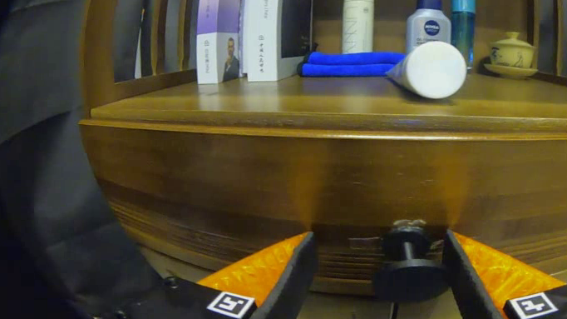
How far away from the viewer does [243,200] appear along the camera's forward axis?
0.157m

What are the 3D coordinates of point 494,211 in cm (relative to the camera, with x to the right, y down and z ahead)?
(10.7, 3.6, 11.1)

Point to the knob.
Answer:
(410, 270)

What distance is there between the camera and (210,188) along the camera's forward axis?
16.2 cm

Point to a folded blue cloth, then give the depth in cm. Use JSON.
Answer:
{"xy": [349, 61], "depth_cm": 28.5}

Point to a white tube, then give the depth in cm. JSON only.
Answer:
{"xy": [432, 69], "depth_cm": 12.8}

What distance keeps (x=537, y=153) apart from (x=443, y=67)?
0.078 m

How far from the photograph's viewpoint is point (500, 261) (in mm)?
83

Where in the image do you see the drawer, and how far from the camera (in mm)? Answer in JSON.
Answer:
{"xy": [380, 195], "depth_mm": 127}

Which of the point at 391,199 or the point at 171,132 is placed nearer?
the point at 391,199

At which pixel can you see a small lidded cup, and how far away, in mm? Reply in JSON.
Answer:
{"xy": [512, 52], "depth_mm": 250}

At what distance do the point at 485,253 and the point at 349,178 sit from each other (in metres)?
0.078

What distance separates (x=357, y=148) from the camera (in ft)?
0.393

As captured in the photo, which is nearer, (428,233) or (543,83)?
(428,233)

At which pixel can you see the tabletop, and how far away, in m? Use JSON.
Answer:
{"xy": [197, 112], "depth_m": 0.152}

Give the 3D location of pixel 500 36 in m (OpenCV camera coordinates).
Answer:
(0.356, -0.248, 0.312)

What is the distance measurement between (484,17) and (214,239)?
0.527 meters

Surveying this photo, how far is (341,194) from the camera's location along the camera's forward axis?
0.438 ft

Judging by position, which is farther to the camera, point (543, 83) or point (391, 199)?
point (543, 83)

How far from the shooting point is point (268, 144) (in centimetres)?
13.4

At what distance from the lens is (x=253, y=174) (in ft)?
0.478

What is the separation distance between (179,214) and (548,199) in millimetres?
239

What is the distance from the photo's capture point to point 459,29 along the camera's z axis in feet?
0.893
